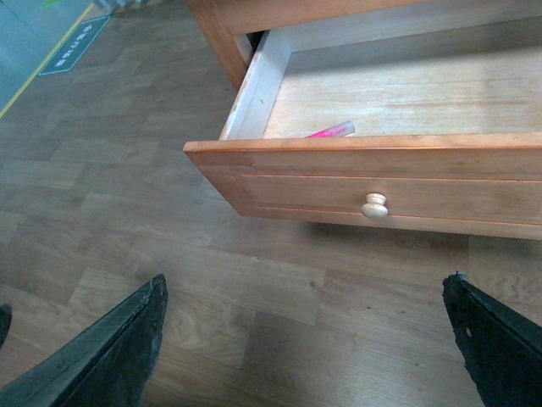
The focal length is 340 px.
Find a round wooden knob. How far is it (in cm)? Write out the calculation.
Pixel: (373, 209)
Edges: (374, 193), (374, 218)
Size in pixels = 218 - 193 = 25 px
Actual size ≈ 2.3 cm
Depth = focal length × actual size / size in pixels = 340 × 2.3 / 25 = 31.3 cm
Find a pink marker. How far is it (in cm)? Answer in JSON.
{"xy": [343, 129], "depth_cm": 40.8}
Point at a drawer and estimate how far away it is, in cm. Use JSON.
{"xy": [435, 80], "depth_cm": 41.1}
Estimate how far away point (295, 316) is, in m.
0.64
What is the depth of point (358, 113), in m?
0.43
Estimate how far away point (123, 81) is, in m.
1.33
